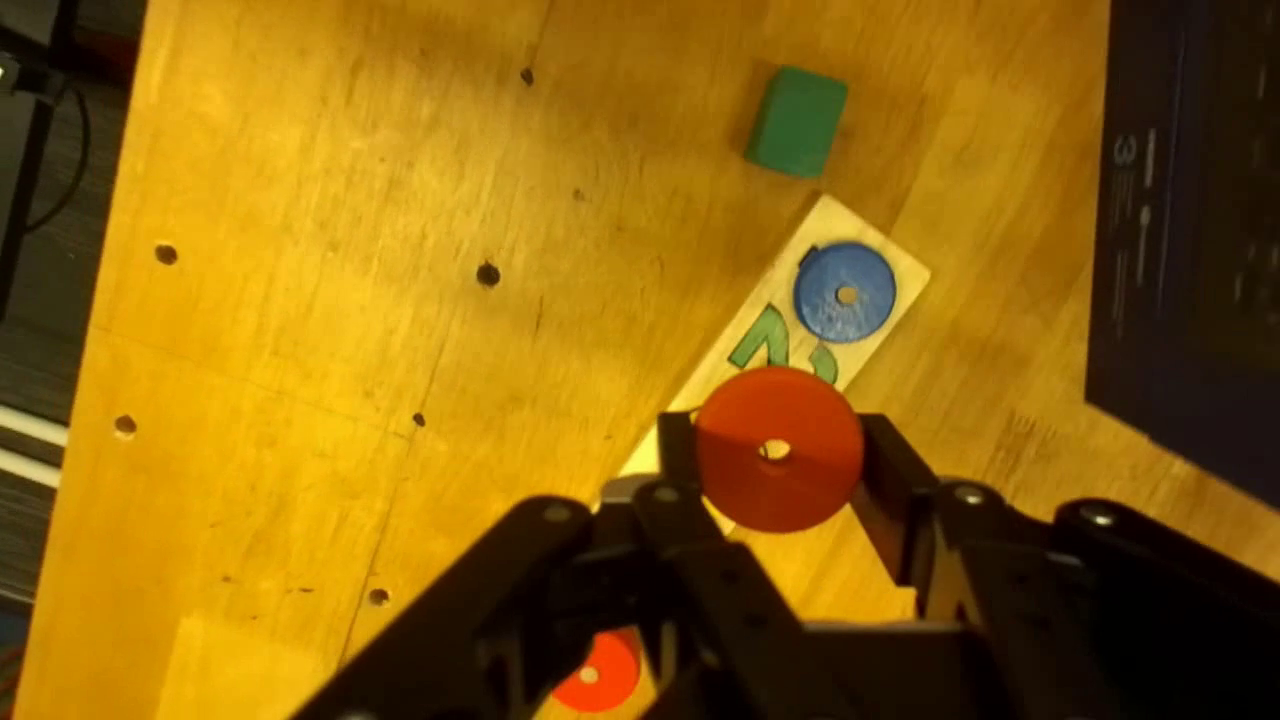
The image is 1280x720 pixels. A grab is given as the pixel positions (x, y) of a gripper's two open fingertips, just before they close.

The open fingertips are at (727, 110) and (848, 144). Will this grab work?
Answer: Yes

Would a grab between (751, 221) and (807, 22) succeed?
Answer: Yes

